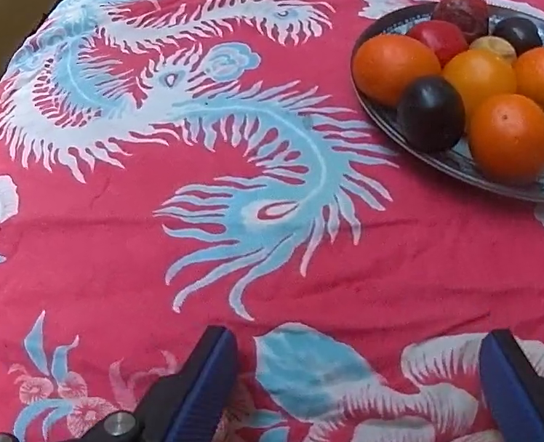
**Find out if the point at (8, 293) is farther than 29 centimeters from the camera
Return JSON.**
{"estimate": false}

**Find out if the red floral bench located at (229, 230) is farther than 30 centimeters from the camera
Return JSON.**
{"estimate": false}

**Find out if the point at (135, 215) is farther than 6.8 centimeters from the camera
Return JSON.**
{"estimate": true}

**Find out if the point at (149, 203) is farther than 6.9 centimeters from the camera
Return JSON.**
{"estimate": true}

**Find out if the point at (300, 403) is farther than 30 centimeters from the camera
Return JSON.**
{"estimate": false}

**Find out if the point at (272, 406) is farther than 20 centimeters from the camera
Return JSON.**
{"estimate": false}

